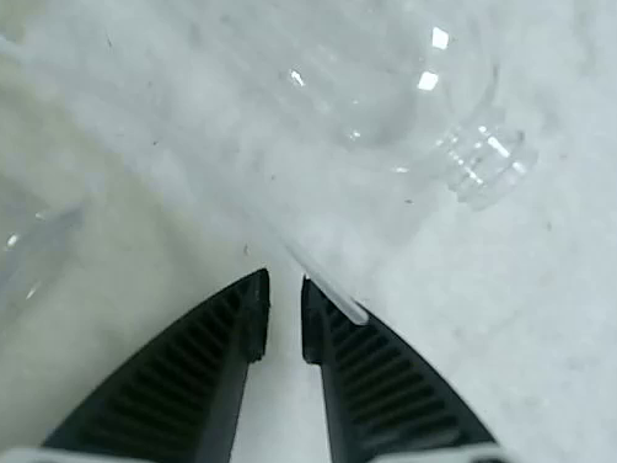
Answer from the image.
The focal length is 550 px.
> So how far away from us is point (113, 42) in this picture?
I'd estimate 5.7 inches.
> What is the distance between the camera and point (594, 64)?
Approximately 6.2 inches.
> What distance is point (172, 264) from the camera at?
The depth is 5.6 inches.
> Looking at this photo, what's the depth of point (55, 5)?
It's about 5.7 inches away.
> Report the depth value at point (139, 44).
It's 5.7 inches away.
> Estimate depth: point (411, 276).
5.9 inches from the camera.
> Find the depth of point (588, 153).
6.1 inches.
